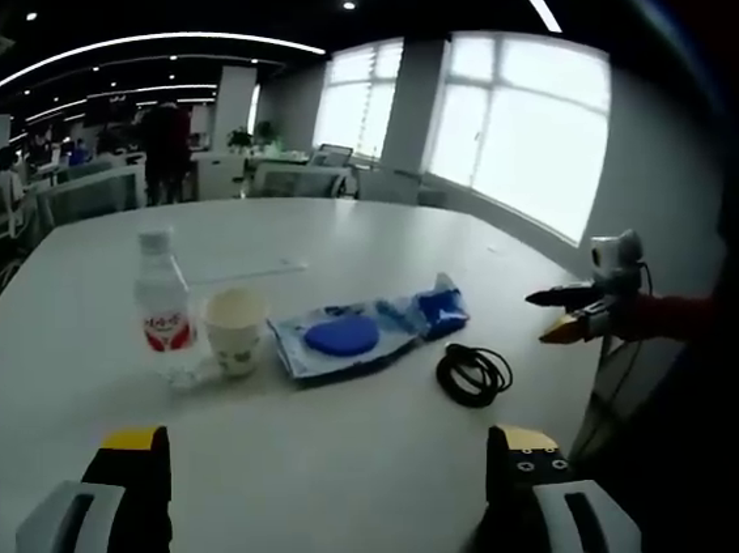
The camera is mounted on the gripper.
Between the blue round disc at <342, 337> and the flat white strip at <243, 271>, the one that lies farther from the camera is the flat white strip.
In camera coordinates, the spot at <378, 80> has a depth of 3.344 meters.
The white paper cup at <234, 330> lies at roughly 0.242 meters from the camera.
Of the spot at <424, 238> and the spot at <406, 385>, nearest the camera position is the spot at <406, 385>.
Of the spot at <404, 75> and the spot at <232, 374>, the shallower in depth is the spot at <232, 374>.
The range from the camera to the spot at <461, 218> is 1.348 meters.
